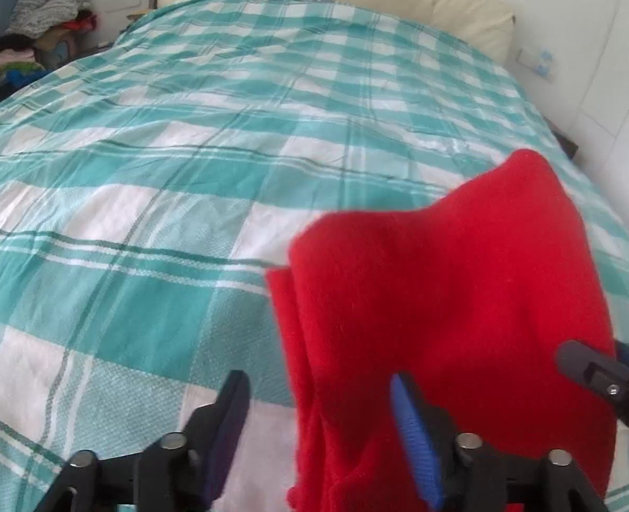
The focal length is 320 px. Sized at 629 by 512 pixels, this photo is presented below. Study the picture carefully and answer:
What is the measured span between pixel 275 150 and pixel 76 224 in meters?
0.236

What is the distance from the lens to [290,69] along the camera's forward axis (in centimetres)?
71.1

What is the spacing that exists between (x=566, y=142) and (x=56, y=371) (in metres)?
1.833

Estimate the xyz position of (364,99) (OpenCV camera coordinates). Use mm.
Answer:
(106, -342, 646)

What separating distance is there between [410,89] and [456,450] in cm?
88.1

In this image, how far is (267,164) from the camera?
344 mm

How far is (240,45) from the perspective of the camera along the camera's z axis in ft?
2.868

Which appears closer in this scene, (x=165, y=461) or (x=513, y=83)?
(x=165, y=461)

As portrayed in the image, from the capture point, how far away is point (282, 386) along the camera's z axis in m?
0.187

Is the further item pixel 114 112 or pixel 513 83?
pixel 513 83

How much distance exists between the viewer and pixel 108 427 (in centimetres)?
14.5

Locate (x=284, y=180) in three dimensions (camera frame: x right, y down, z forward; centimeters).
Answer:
(-3.1, -7.7, 32.5)

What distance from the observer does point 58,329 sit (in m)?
0.178

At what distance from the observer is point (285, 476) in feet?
0.497

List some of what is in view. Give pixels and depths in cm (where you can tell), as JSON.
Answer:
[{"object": "red cloth", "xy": [449, 324]}, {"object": "bed", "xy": [123, 218], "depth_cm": 25.7}]

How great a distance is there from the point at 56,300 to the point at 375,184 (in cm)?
32.9

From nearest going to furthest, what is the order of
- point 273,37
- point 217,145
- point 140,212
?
point 140,212 → point 217,145 → point 273,37

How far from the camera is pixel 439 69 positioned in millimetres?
959
